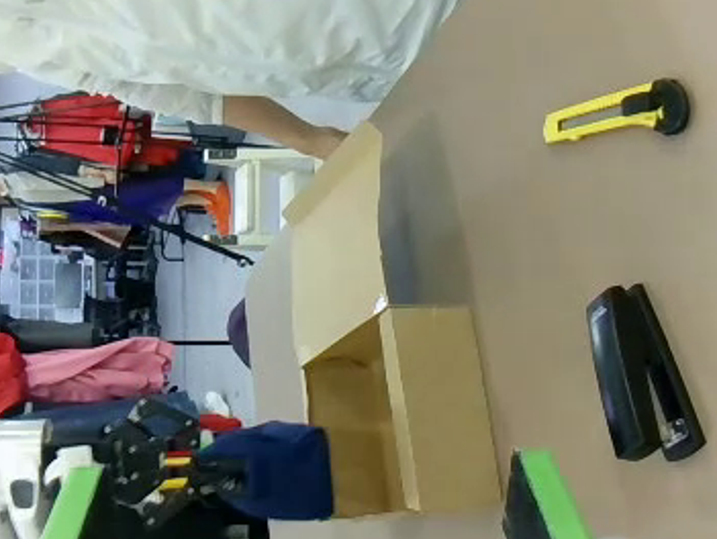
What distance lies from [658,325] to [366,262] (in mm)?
308

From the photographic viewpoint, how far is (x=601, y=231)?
52.6 centimetres

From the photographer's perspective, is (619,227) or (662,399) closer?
(662,399)

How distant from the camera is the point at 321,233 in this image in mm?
820

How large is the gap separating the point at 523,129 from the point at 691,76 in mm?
186

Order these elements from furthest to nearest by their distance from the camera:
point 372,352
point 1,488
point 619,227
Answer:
point 372,352, point 1,488, point 619,227

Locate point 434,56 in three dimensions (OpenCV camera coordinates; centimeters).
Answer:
(8.0, -22.0, 74.0)

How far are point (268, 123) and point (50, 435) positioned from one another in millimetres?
545

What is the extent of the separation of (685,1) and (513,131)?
209mm

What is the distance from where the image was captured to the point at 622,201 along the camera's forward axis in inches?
19.92

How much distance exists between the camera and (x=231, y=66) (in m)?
0.805

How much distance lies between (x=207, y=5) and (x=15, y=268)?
5588 millimetres

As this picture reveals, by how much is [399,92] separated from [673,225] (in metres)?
0.424

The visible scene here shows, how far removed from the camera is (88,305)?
5.946 meters

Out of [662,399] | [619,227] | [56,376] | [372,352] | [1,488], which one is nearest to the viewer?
[662,399]

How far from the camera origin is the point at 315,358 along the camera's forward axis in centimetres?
81.6

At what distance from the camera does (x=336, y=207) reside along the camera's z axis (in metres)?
0.794

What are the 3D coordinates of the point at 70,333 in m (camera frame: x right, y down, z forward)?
(-0.962, 0.219, 2.342)

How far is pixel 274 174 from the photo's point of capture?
3345 millimetres

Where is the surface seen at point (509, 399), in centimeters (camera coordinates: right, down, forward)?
(13.2, 11.2, 62.6)

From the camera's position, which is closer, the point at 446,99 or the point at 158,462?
the point at 158,462

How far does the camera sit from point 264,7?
2.431ft
